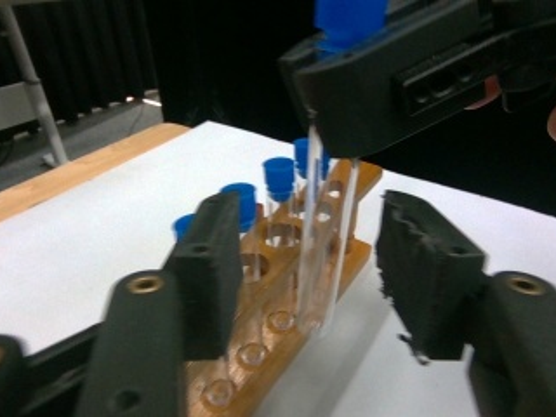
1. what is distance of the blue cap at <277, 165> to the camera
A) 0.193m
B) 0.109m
A) 0.193m
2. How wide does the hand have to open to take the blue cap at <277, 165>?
0.015m.
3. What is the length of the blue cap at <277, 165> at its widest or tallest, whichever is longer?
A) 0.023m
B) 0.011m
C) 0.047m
A) 0.023m
